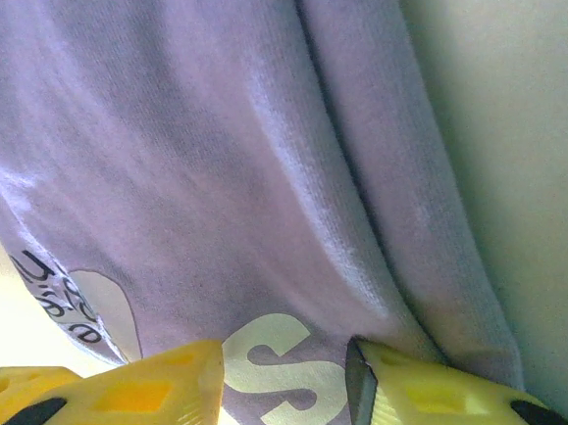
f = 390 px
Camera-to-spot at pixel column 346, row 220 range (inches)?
approximately 3 inches

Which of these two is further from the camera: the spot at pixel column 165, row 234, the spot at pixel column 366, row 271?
the spot at pixel column 165, row 234

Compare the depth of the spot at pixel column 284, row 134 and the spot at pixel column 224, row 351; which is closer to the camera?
the spot at pixel column 284, row 134

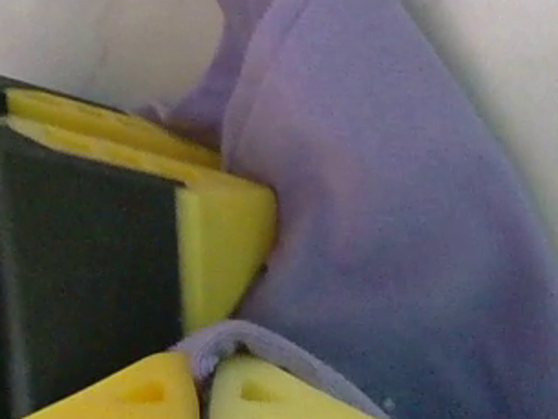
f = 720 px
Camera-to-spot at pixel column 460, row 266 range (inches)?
approximately 6 inches

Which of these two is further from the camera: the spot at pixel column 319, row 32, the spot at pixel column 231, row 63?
the spot at pixel column 231, row 63

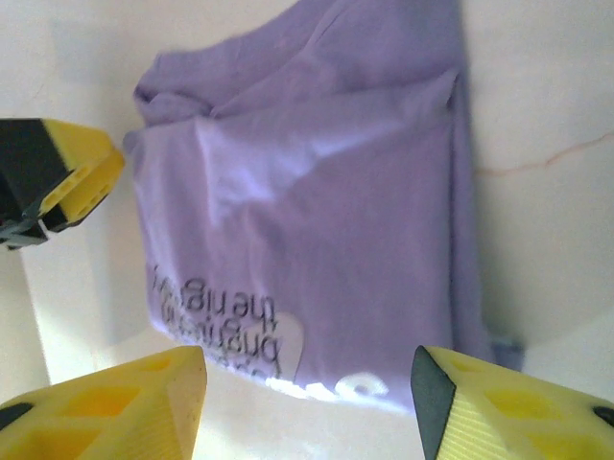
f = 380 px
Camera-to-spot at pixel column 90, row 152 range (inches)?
approximately 10 inches

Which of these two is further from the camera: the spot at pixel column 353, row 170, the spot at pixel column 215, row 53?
the spot at pixel column 215, row 53

